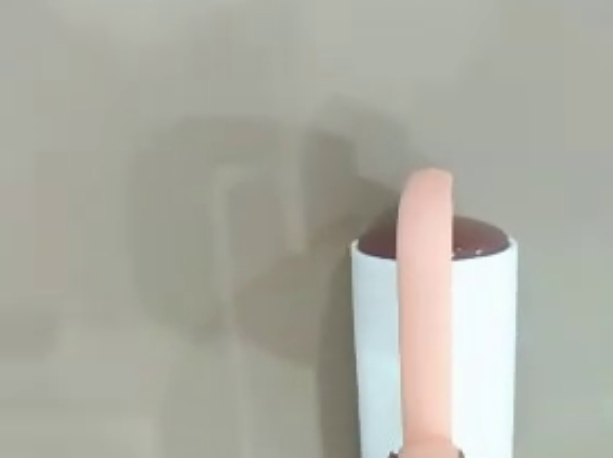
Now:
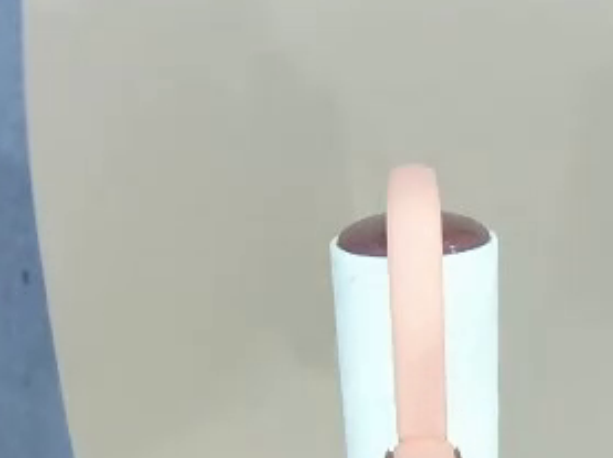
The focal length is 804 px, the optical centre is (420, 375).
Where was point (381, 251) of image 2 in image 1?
moved
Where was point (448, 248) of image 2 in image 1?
moved
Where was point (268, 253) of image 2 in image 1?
out of view
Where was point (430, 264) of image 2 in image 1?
moved
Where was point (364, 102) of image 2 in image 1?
out of view
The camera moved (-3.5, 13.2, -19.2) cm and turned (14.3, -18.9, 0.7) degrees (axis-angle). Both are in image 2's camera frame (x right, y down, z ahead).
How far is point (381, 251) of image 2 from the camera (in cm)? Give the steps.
Same point in image 1: it moved, so can't triangulate
Estimated depth ~ 19.1 cm
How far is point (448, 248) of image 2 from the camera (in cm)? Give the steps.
Same point in image 1: it moved, so can't triangulate
Estimated depth ~ 19.2 cm
